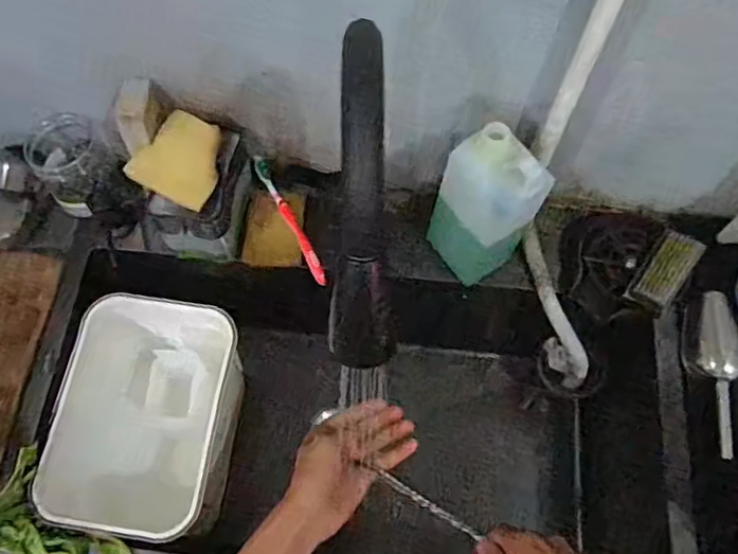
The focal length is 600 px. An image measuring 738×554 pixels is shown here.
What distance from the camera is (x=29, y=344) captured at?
0.68 m

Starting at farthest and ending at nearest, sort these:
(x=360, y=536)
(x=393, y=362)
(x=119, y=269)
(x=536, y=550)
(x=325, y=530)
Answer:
(x=393, y=362), (x=119, y=269), (x=360, y=536), (x=325, y=530), (x=536, y=550)

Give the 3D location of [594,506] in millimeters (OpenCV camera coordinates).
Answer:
(286, 296, 788)

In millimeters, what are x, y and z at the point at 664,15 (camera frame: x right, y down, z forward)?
(247, -220, 552)

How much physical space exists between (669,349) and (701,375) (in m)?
0.04

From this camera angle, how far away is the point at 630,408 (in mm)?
745

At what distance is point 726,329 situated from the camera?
2.337 ft

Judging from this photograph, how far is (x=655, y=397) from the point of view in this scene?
2.324ft

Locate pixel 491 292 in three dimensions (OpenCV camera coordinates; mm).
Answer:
(180, 26, 926)

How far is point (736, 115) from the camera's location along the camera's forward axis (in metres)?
0.66

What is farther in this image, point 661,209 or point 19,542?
point 661,209

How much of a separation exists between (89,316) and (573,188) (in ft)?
1.99

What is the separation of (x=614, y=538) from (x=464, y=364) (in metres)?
0.31

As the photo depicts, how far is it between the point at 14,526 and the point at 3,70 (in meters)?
0.57

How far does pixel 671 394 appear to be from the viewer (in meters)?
0.70

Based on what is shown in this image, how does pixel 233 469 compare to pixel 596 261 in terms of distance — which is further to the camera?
pixel 233 469

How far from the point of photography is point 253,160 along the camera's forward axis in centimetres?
74.0

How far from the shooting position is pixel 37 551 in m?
0.57

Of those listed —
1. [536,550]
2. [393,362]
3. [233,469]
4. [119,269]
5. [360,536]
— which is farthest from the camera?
[393,362]

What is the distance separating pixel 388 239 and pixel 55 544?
51.4cm

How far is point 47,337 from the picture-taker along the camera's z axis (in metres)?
0.69

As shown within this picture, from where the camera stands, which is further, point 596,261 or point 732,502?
point 596,261

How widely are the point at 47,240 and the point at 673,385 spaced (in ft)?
2.54
